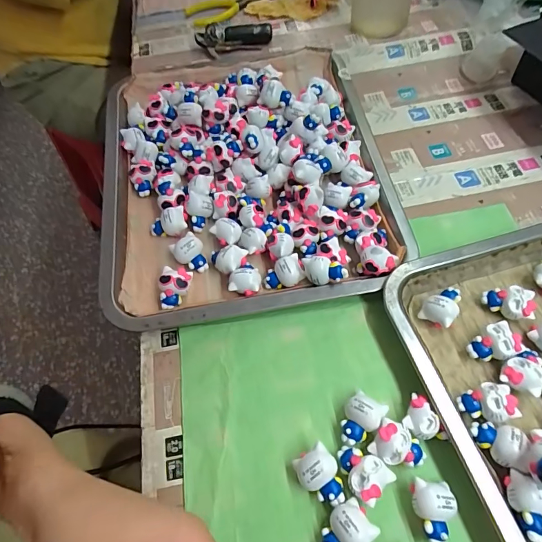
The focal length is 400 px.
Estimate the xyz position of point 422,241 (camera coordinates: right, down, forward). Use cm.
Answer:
(13.5, -2.6, 36.1)

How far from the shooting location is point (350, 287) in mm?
316

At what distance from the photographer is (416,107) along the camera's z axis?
45.2cm

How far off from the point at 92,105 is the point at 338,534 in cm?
82.4

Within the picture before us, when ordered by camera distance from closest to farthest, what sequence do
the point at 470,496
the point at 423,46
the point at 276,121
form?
the point at 470,496
the point at 276,121
the point at 423,46

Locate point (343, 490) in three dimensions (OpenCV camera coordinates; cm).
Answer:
(4.4, 13.6, 25.0)

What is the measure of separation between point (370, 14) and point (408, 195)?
25.1 centimetres

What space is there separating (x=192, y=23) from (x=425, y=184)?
38.2cm

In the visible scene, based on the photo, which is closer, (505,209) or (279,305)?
(279,305)

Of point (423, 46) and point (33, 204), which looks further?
point (33, 204)

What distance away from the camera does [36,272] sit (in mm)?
1355

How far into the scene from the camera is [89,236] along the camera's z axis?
4.670 feet

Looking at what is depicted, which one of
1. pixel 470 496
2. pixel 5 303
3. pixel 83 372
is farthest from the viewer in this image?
pixel 5 303

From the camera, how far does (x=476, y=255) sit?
0.323 meters

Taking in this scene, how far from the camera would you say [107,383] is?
44.28 inches

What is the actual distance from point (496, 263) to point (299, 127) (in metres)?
0.208

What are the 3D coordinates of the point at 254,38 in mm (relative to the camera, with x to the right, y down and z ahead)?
(-21, -285, 497)

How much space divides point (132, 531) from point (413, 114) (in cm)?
45.1

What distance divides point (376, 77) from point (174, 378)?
40.2 centimetres

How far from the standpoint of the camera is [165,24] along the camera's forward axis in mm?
556

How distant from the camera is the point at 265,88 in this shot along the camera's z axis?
15.40 inches

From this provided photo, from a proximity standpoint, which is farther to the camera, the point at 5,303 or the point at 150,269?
the point at 5,303

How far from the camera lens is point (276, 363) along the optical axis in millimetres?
307
